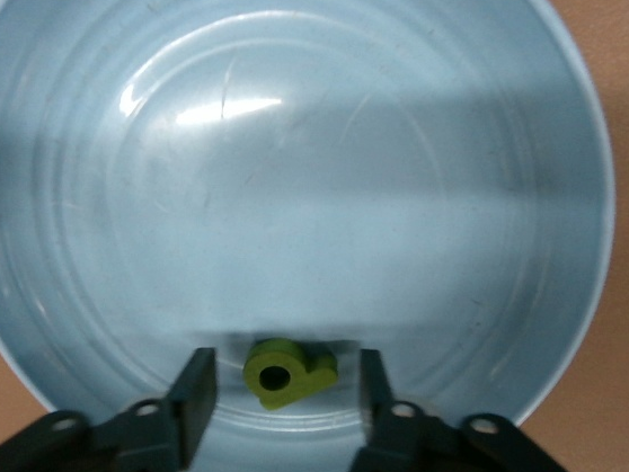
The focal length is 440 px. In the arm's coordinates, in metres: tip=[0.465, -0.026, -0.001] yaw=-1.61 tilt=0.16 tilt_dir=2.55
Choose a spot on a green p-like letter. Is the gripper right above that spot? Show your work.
Green p-like letter: pixel (289, 373)
Going straight down, the gripper lands at: (286, 387)
Error right in the image ≈ 0.002 m
Error up in the image ≈ 0.007 m
Image right, in the arm's axes = (cos(yaw), sin(yaw)) = (cos(-1.61), sin(-1.61)) = (-0.039, -0.999)
Image up, in the arm's axes = (-sin(yaw), cos(yaw)) = (0.999, -0.039)
Move = error right · image right + error up · image up = 0.002 · (-0.039, -0.999) + 0.007 · (0.999, -0.039) = (0.007, -0.002) m
New position = tip + move = (0.465, -0.026) + (0.007, -0.002) = (0.472, -0.028) m
Distance to move = √(0.007² + (-0.002)²) = 0.007 m
Lined up (within 0.02 m)? 0.007 < 0.02, so yes
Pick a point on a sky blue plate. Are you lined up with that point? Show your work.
Sky blue plate: pixel (289, 115)
Going straight down, the gripper lands at: (286, 387)
Error right in the image ≈ 0.005 m
Error up in the image ≈ 0.099 m
Image right, in the arm's axes = (cos(yaw), sin(yaw)) = (cos(-1.61), sin(-1.61)) = (-0.039, -0.999)
Image up, in the arm's axes = (-sin(yaw), cos(yaw)) = (0.999, -0.039)
Move = error right · image right + error up · image up = 0.005 · (-0.039, -0.999) + 0.099 · (0.999, -0.039) = (0.099, -0.009) m
New position = tip + move = (0.465, -0.026) + (0.099, -0.009) = (0.564, -0.035) m
Distance to move = √(0.099² + (-0.009)²) = 0.099 m
Lined up (within 0.02 m)? 0.099 ≥ 0.02, so no
